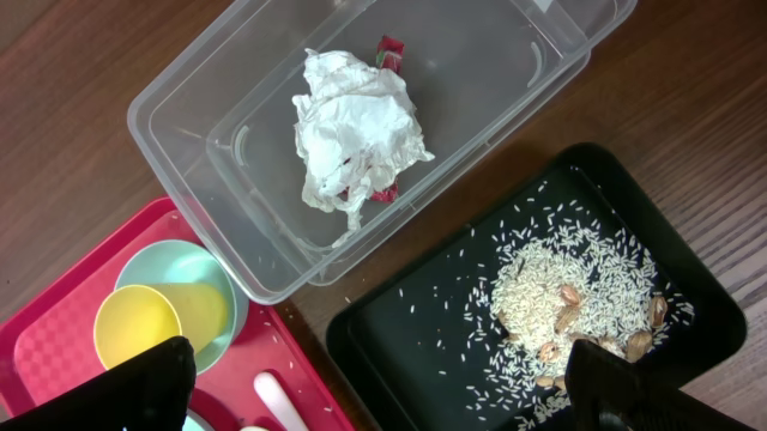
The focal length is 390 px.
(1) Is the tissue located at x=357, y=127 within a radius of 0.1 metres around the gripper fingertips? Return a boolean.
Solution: False
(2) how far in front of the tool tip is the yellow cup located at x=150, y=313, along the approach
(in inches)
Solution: Looking down the gripper's axis, the fingertips are behind the yellow cup located at x=150, y=313 by 7.3 inches.
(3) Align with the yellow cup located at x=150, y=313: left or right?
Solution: The side of the gripper that the yellow cup located at x=150, y=313 is on is the left.
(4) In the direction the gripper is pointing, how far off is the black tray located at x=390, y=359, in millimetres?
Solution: Along the gripper's pointing direction, the black tray located at x=390, y=359 lies ahead of the fingertips by 192 millimetres.
